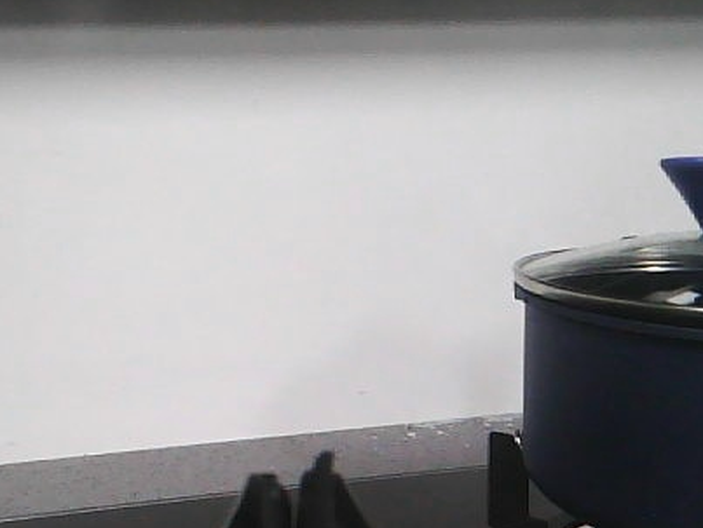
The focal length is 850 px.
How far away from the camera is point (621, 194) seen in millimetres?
640

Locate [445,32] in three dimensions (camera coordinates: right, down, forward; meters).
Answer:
(0.063, -0.156, 0.588)

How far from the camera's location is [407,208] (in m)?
0.598

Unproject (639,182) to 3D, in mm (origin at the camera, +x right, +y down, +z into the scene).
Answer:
(208, -59, 643)

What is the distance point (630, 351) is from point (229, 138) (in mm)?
331

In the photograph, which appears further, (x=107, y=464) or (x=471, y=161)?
(x=471, y=161)

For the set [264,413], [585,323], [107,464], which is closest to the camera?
[585,323]

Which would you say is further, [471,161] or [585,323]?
[471,161]

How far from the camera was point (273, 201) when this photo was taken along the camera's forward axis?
1.872ft

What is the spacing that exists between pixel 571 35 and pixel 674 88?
3.52 inches

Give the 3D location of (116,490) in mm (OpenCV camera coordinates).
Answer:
(-142, 137, 506)

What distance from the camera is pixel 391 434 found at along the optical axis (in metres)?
0.594

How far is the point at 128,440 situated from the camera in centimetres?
56.7

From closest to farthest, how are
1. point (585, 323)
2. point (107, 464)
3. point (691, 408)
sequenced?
1. point (691, 408)
2. point (585, 323)
3. point (107, 464)

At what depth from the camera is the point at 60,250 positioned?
534 millimetres

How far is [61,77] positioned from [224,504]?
27.5cm

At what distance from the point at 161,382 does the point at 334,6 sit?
274mm

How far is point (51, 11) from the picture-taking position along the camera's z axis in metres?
0.512

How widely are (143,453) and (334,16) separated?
1.034 ft

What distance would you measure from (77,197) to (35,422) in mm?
151

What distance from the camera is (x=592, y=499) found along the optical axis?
0.321m

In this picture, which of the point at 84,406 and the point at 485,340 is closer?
the point at 84,406

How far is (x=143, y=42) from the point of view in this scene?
531 millimetres
